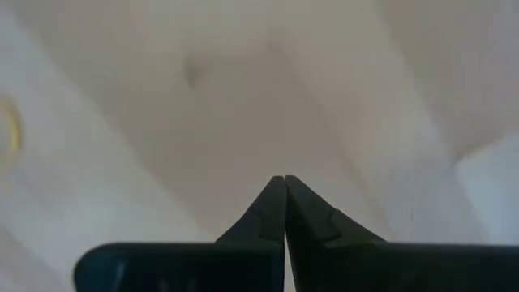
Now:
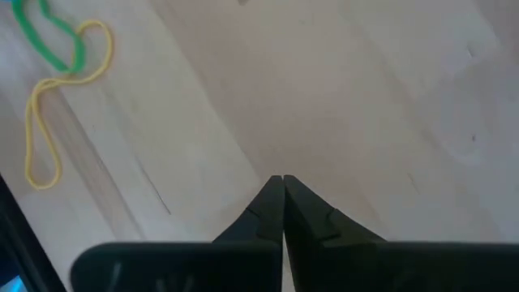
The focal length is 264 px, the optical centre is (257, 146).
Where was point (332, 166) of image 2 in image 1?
hidden
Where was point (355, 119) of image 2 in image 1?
hidden
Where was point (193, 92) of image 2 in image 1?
[146, 188]
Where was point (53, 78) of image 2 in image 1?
out of view
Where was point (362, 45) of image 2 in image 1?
[327, 144]
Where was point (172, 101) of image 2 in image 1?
[121, 197]
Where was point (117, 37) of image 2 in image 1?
[28, 123]
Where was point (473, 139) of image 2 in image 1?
[414, 221]
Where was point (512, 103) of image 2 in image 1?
[443, 193]
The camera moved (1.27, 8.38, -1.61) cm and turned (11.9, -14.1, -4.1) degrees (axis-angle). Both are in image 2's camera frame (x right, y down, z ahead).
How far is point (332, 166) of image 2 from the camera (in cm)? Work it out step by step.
In image 1: hidden, so can't triangulate
Depth by eye ≈ 14.8 cm
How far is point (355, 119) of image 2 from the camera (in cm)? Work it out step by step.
In image 1: hidden, so can't triangulate
Depth by eye ≈ 14.3 cm
